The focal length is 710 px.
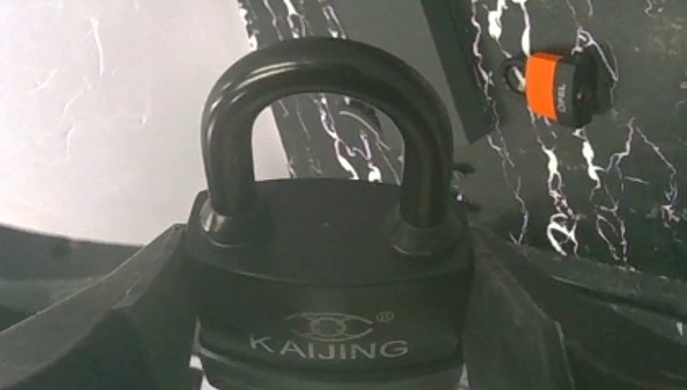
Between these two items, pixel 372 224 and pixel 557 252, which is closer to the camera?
pixel 372 224

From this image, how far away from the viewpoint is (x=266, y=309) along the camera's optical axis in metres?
0.124

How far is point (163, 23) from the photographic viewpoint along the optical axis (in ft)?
2.575

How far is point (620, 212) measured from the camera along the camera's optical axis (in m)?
0.492

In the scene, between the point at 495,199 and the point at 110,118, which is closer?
the point at 495,199

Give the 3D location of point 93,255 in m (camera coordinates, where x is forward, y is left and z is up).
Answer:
(0.222, 0.078, -0.019)

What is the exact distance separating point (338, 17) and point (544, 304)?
56.8 centimetres

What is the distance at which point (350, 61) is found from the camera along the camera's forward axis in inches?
4.09

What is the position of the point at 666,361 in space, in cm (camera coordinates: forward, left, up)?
(7.4, -3.3, -1.7)

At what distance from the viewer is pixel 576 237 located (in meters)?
0.535

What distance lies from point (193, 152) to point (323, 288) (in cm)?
73.5

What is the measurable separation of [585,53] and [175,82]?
49.3 centimetres

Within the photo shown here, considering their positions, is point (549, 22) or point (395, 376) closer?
point (395, 376)

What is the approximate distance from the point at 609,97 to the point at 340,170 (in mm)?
348

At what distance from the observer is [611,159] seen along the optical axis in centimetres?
47.7

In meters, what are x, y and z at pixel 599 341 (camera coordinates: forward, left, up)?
(0.083, -0.030, -0.017)

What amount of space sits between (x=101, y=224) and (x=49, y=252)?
0.578m

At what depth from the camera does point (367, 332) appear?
12.4 centimetres

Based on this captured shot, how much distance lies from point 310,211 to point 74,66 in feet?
2.220

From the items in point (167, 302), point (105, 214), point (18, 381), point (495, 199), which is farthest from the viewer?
point (105, 214)

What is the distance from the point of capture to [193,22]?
31.72 inches

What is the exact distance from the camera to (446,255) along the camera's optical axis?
0.126 meters

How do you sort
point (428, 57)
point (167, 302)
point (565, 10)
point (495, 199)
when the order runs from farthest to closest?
1. point (495, 199)
2. point (428, 57)
3. point (565, 10)
4. point (167, 302)
